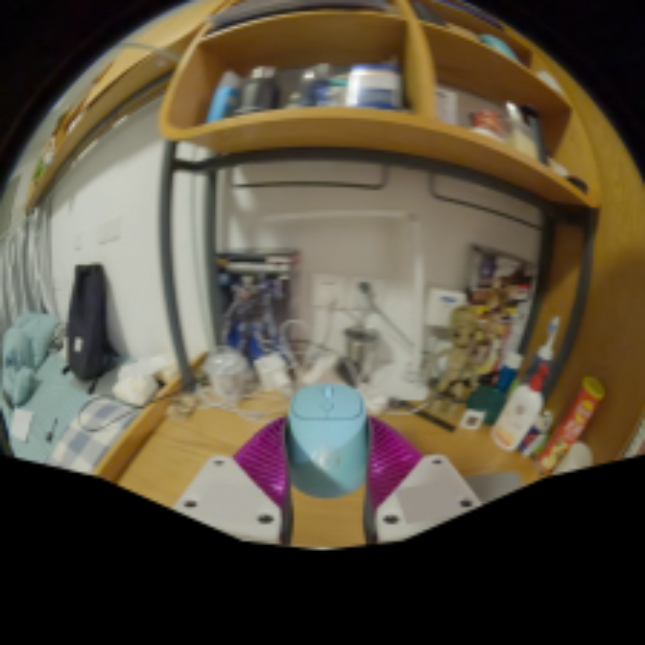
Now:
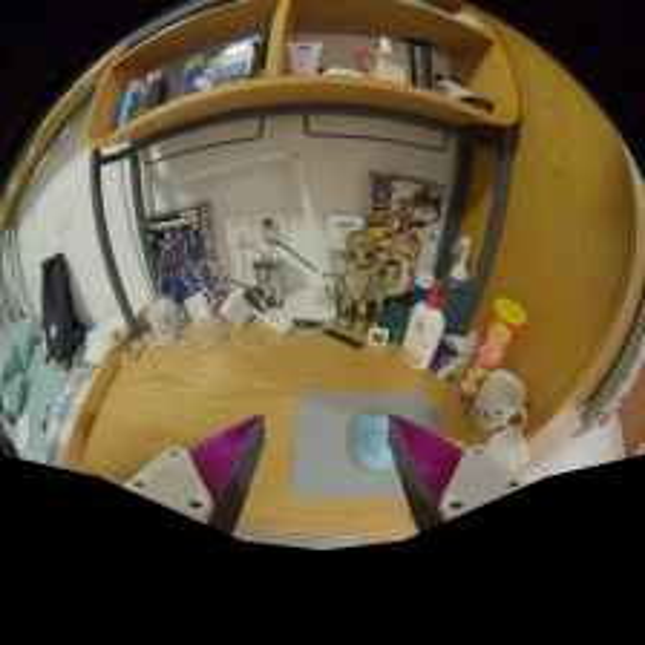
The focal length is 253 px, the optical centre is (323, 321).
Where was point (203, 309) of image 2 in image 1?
[279, 374]
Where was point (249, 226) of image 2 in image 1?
[343, 287]
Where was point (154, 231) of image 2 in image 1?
[228, 271]
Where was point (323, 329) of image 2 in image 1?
[416, 410]
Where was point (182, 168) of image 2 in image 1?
[274, 204]
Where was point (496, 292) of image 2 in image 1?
[579, 370]
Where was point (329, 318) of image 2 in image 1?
[422, 398]
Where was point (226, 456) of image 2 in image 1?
on the gripper
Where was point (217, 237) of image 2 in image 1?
[302, 294]
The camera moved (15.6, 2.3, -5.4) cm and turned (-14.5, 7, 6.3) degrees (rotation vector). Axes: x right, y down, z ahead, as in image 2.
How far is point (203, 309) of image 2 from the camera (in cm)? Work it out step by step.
Same point in image 1: (279, 374)
Lens distortion: too large to triangulate
Estimated depth ≈ 61.3 cm
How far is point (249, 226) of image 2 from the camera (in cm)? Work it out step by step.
Same point in image 1: (343, 287)
Lens distortion: too large to triangulate
Estimated depth ≈ 62.3 cm
